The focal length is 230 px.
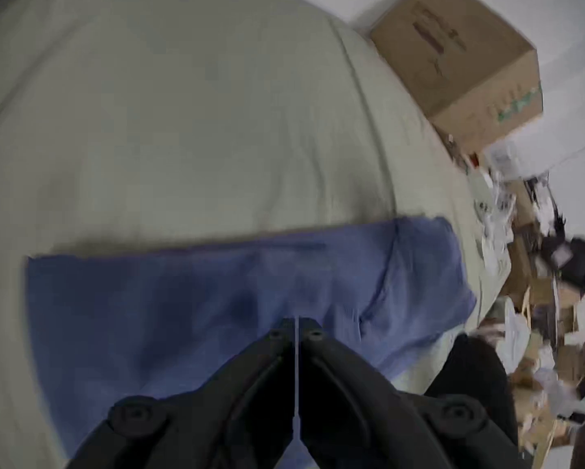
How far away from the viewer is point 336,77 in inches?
13.61

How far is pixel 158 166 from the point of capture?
146mm

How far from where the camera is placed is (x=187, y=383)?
109 mm

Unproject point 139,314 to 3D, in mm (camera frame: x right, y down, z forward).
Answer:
(-86, 45, 107)

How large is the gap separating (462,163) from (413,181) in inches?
22.43

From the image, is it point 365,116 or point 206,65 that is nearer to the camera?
point 206,65

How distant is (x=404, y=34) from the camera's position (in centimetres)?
63.0

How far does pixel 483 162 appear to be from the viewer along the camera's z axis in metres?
0.905

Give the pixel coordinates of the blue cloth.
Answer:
(200, 291)

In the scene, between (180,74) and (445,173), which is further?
(445,173)

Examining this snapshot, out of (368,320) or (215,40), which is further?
(215,40)

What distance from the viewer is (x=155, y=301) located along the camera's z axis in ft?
0.375

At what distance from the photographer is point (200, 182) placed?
6.30 inches

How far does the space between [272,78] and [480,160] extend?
119.5cm

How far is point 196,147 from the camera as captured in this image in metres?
0.167

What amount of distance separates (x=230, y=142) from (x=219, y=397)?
7.25 inches

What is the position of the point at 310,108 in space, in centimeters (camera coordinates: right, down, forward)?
(2.3, -15.9, 26.5)

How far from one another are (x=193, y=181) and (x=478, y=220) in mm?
733
